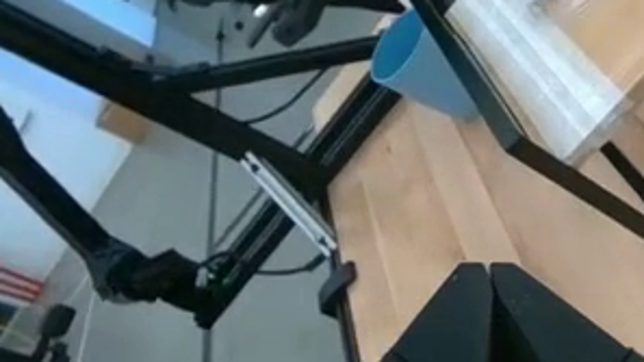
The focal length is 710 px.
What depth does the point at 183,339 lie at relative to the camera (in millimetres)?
3320

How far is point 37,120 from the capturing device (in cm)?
522.5

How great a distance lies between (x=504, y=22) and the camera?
0.416 meters

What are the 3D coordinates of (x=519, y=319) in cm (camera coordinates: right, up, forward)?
(2.4, -1.7, 8.2)

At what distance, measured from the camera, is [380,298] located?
0.670 meters

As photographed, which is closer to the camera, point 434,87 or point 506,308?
point 506,308

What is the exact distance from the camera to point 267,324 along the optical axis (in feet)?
8.900

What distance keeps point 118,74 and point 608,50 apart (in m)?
0.562

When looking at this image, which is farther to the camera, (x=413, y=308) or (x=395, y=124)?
(x=395, y=124)

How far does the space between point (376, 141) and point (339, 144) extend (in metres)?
0.055

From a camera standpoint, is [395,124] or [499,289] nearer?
[499,289]

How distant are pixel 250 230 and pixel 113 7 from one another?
4.748m

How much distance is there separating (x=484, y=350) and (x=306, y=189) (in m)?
0.786

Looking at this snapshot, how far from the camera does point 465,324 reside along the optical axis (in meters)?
0.080

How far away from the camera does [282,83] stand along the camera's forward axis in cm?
91.3

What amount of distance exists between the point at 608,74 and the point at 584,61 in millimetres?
20

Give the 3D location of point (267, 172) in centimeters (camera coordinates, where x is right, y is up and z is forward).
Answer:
(-5.8, 1.0, 82.6)

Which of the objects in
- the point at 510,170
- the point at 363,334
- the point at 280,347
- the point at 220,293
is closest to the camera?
the point at 510,170

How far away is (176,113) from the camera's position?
793 mm

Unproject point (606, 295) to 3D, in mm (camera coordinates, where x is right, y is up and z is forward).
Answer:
(189, -77, 446)

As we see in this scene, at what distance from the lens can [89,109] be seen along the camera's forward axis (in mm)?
5345

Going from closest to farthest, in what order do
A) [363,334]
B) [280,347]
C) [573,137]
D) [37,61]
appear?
[573,137] → [363,334] → [37,61] → [280,347]

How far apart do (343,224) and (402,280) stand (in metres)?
0.159
